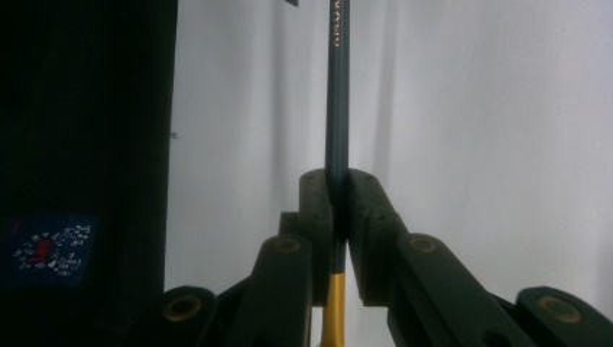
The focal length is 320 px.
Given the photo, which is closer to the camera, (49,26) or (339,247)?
(339,247)

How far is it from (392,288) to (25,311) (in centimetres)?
21.5

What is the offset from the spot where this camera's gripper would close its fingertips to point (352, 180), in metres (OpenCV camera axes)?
(0.004, -0.005, -0.024)

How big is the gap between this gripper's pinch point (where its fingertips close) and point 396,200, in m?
0.060

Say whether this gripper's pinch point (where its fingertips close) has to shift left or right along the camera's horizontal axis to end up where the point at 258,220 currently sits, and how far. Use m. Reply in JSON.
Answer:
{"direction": "left", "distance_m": 0.032}

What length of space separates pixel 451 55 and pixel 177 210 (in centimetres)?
15.7

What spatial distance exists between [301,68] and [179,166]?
7.6 centimetres

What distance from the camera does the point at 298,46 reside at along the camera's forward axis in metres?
0.154

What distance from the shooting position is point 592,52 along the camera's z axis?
16.3 centimetres

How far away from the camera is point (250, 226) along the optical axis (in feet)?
0.507

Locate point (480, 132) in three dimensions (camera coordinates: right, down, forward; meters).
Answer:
(0.090, -0.021, 0.161)

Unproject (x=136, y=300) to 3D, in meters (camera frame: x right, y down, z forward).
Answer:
(-0.110, 0.083, 0.204)

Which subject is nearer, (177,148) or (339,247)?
(339,247)

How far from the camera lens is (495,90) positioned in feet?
0.527

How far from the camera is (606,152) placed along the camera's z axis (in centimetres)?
16.5

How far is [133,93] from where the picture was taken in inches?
6.68

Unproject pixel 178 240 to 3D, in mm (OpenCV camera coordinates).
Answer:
(-62, 33, 152)

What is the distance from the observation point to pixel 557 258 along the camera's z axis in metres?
0.165

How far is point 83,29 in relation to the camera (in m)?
0.170

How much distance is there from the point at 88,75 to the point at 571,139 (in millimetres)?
262

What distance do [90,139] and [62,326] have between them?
0.121m

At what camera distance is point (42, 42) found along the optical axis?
6.54 inches

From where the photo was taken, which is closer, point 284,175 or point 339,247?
point 339,247

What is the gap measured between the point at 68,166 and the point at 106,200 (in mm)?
27

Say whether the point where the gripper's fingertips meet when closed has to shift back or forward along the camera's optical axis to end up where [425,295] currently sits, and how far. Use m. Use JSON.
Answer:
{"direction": "back", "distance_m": 0.059}
